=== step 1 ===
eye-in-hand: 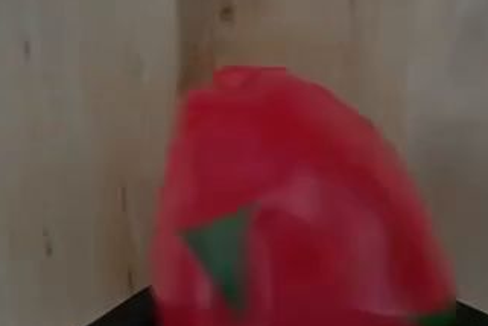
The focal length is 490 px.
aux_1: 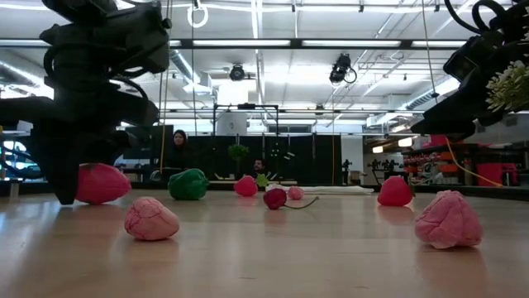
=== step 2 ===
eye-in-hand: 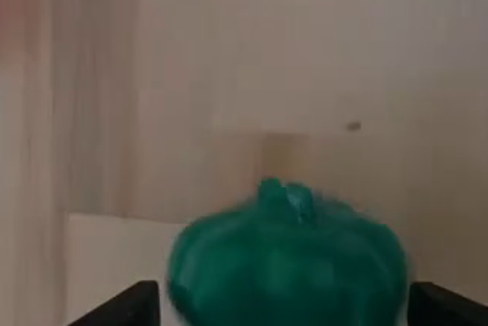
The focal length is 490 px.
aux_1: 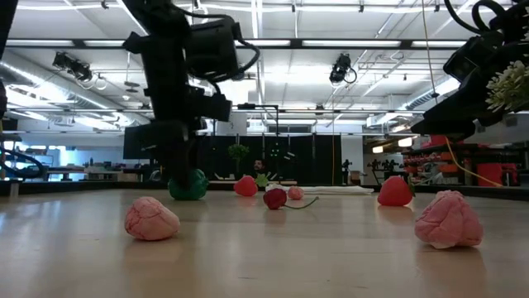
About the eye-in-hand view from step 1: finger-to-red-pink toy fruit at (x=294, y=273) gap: 4.4 centimeters
